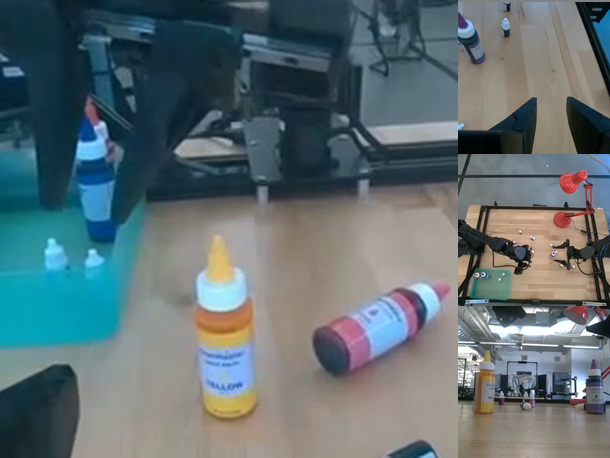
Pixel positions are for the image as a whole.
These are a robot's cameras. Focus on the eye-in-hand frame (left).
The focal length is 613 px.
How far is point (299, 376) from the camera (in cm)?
41.4
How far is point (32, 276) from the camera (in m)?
0.413
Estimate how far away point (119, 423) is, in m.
0.383
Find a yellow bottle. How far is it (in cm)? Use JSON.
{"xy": [226, 344], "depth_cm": 34.8}
